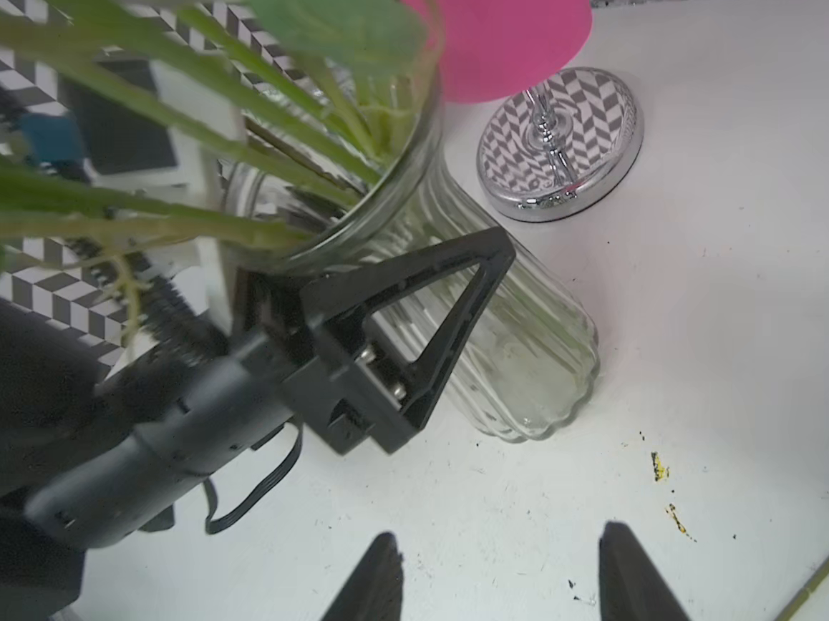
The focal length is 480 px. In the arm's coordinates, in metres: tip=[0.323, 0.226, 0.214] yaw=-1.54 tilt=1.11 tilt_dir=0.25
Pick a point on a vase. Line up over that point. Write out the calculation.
Vase: at (522, 379)
Spot straight below the gripper: (616, 595)
Offset right in the image: about -0.023 m
Offset up in the image: about 0.091 m
Image right, in the arm's axes = (cos(yaw), sin(yaw)) = (cos(-1.54), sin(-1.54)) = (0.031, -1.000)
Image up, in the arm's axes = (-sin(yaw), cos(yaw)) = (1.000, 0.031)
Move = offset right * image right + offset up * image up = -0.023 * (0.031, -1.000) + 0.091 * (1.000, 0.031) = (0.090, 0.026) m
Target = tip + move = (0.323, 0.226) + (0.090, 0.026) = (0.413, 0.252) m
Distance to move = sqrt(0.090^2 + 0.026^2) = 0.094 m
Already lined up (within 0.02 m)? 0.094 >= 0.02, so no
